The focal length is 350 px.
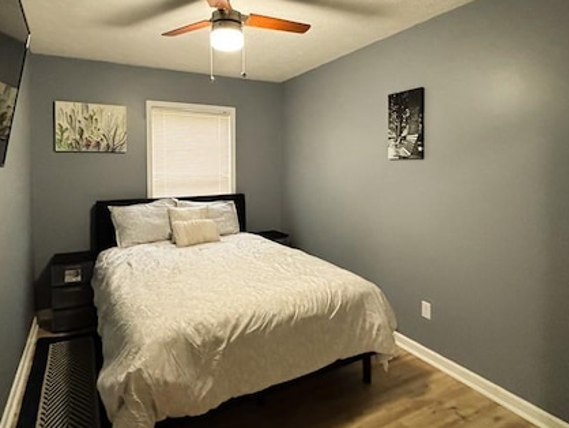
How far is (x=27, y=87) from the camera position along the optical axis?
9.23 feet

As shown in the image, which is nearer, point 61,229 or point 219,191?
point 61,229

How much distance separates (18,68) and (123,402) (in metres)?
1.55

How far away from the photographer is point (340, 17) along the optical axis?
93.6 inches

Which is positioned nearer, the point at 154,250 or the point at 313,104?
the point at 154,250

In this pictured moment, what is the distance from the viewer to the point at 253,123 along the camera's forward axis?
4.13 metres

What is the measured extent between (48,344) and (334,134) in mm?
3111

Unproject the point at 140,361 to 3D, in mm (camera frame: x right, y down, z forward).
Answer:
(-637, 630, 1574)

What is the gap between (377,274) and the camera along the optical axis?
3170 mm

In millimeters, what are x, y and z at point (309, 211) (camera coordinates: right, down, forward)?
(265, -58, 3962)

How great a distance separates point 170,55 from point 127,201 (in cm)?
152

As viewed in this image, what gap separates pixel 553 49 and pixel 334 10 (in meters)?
1.28

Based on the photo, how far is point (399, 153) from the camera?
281 cm

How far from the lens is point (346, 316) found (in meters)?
2.16

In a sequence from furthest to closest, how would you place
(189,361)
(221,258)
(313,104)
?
1. (313,104)
2. (221,258)
3. (189,361)

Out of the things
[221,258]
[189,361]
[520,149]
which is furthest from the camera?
[221,258]

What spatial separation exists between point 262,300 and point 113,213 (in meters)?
2.05

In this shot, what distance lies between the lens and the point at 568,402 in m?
2.08

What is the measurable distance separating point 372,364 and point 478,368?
66 cm

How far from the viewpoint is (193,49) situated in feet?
9.66

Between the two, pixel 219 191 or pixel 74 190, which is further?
pixel 219 191

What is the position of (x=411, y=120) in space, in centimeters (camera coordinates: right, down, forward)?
(97, -74, 268)

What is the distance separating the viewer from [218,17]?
1.76 m
